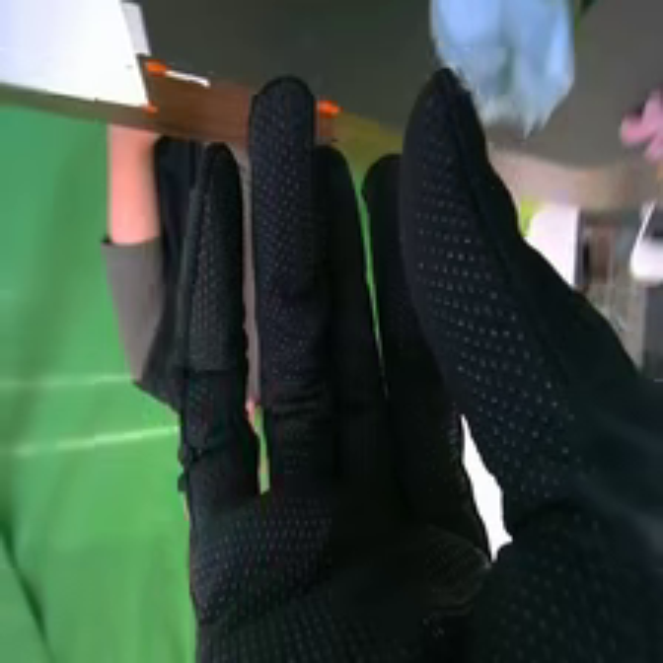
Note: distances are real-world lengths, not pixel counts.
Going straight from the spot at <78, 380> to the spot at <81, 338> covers 8 cm.
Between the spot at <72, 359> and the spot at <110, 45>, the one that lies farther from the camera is the spot at <72, 359>.
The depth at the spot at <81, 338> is 107 cm.
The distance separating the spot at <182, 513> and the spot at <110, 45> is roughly 123 cm.
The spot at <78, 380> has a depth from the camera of 108 cm.
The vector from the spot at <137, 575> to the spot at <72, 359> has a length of 48 cm.
